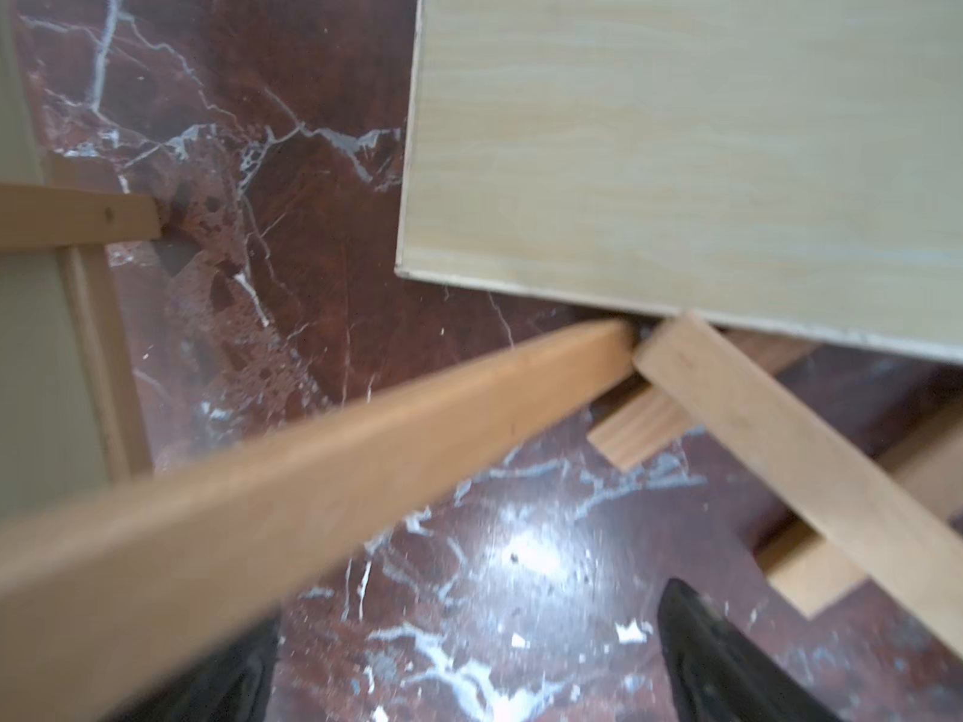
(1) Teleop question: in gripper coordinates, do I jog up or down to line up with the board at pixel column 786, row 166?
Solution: Up.
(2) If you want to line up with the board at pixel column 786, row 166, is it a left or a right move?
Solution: Right.
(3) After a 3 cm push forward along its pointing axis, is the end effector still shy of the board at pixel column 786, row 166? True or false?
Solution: True.
